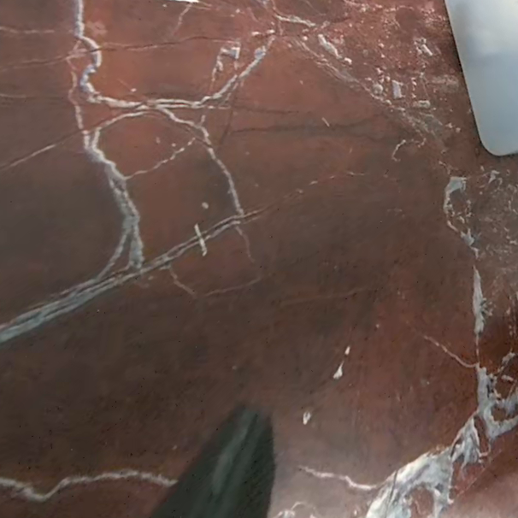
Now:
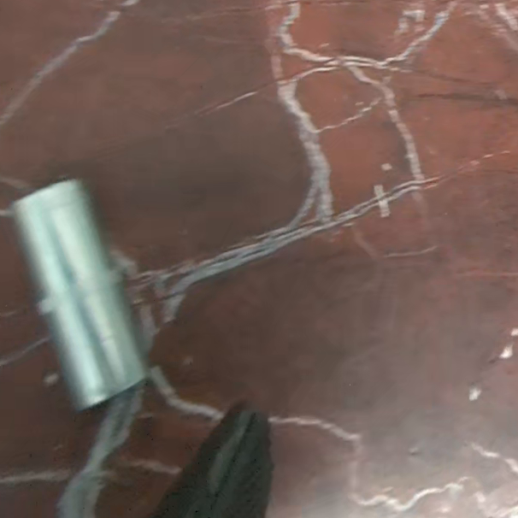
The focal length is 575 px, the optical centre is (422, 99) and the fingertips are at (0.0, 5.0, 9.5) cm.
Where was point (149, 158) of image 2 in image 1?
out of view
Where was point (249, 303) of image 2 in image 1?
[51, 363]
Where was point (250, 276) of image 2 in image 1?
[52, 335]
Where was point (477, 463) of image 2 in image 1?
[311, 486]
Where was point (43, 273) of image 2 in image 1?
out of view
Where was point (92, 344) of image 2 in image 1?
out of view
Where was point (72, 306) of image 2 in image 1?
out of view
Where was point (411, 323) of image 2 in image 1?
[235, 357]
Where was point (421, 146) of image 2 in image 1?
[242, 181]
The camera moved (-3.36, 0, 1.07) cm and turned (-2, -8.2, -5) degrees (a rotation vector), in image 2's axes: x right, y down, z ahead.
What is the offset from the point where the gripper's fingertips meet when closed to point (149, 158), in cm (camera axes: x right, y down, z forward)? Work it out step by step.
Same point in image 1: out of view, so can't triangulate
Estimated depth ≈ 15.9 cm
Right of the camera = (x - centre x) × depth / focal length = (149 - 422) × 15.9 / 575 = -7.5 cm
Down from the camera = (y - centre y) × depth / focal length = (158 - 99) × 15.9 / 575 = 1.6 cm
Offset = (right, down, depth) - fingertips = (-7.5, 1.6, 15.9) - (0.0, 5.0, 9.5) = (-7.5, -3.4, 6.4) cm
Is that point where the fingertips would close? no
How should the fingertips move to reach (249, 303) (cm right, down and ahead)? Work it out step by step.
Same point in image 1: (51, 363)
Lens distortion: small
Without the rotation = (51, 363) rotated by (2, 8.2, 5) degrees = (144, 293)
Parallax in x = 144 - 249 = -105 px
Pixels from centre = 144 - 422 = -278 px
Depth = (focal length × move right - pixels from centre × move ahead) / parallax = (575 × (-3.36) - (-278) × 1.07) / (-105) = (-1932 - (-297.46)) / (-105) = -1634.54 / (-105) = 15.6 cm
Right of the camera ≈ -4.7 cm
Down from the camera ≈ 5.2 cm
Offset = (right, down, depth) - fingertips = (-4.7, 5.2, 15.6) - (0.0, 5.0, 9.5) = (-4.7, 0.2, 6.1) cm
Is that point where the fingertips would close? no
